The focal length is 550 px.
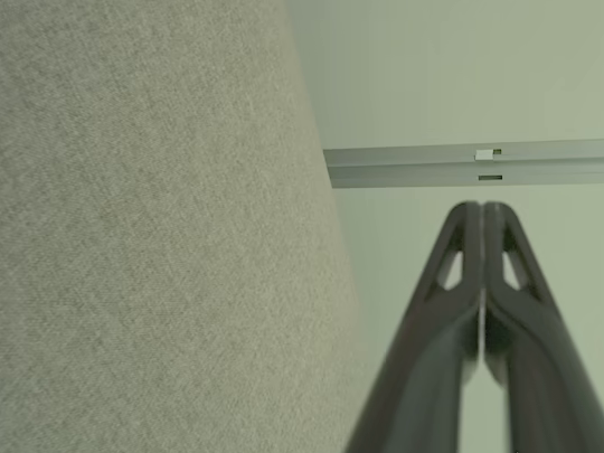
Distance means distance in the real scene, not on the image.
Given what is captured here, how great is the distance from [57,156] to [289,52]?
0.676 feet

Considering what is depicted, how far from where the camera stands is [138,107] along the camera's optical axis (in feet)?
0.769

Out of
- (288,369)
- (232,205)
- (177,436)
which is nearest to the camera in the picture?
(177,436)

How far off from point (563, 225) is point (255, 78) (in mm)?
589

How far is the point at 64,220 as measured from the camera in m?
0.204

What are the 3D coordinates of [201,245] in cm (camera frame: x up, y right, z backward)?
(-0.8, -4.3, -27.3)

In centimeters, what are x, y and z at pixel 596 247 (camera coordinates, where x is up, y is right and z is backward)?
(-3.5, 43.7, -74.3)

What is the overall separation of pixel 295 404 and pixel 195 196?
168 mm

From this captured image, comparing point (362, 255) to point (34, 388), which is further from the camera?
point (362, 255)

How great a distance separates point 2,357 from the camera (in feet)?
0.614

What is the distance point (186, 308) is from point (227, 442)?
0.079m

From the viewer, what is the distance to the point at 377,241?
0.862 m

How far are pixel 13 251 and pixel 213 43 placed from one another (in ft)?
0.460

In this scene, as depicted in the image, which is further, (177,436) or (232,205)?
(232,205)

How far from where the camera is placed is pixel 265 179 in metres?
0.331

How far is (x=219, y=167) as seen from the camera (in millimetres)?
286

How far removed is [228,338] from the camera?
0.295 meters

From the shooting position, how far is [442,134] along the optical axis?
716 millimetres

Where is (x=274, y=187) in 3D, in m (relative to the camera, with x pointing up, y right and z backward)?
(0.024, -0.014, -0.343)

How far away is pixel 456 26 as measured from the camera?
2.052 feet

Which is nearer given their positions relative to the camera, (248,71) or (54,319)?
(54,319)

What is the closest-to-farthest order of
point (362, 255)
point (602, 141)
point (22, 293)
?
point (22, 293) < point (602, 141) < point (362, 255)

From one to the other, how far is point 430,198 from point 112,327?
2.034 ft
